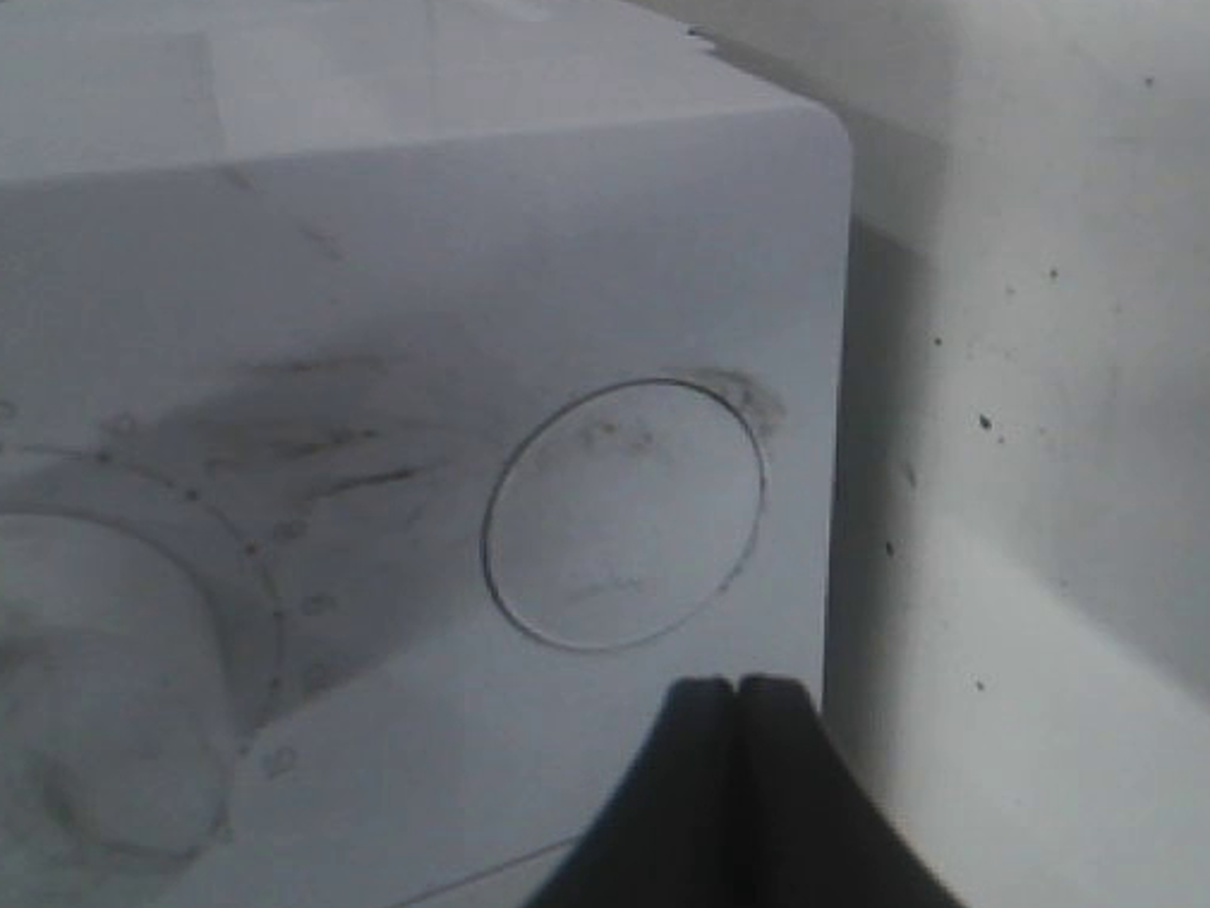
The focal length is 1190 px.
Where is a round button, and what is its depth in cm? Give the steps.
Location: (624, 513)
Edge pixels: (500, 598), (749, 432)
Size in the image = sqrt((749 - 500)**2 + (598 - 432)**2) = 299 px
True size ~ 3.5 cm
Distance from the camera = focal length * true size / size in the image = 1190 * 3.5 / 299 = 13.9 cm
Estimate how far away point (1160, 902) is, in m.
0.141
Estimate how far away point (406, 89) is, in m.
0.130
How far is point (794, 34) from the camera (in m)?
0.174
